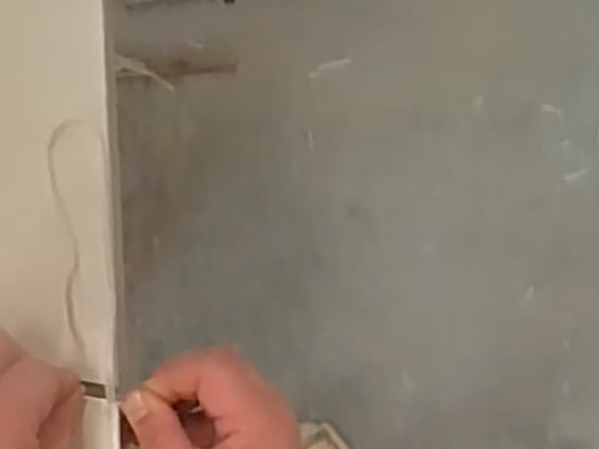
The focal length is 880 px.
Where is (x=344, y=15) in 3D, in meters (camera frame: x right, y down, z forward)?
(0.062, -0.287, 1.240)

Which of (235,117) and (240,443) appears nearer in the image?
(240,443)

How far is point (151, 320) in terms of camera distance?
1187mm

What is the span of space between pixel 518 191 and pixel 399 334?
0.253m

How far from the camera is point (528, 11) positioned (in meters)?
1.232

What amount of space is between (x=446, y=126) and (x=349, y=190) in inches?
6.32

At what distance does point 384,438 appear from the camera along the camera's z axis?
3.885ft

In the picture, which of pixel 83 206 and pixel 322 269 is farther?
pixel 322 269

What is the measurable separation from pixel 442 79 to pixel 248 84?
27.0cm

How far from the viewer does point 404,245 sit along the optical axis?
47.53 inches

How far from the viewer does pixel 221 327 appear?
118.2 cm

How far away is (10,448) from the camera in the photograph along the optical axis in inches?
13.63

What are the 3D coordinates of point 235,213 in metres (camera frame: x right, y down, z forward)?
(-0.088, -0.014, 1.217)

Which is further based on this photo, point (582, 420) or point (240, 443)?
point (582, 420)

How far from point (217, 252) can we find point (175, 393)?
0.798 metres

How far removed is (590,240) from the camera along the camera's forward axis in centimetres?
120.7

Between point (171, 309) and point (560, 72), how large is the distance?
24.57 inches

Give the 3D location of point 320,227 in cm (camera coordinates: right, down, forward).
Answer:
(2.9, 0.5, 120.6)

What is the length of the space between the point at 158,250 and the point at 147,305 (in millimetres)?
77

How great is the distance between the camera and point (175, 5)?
123.0cm

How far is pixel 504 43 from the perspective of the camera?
1.234m
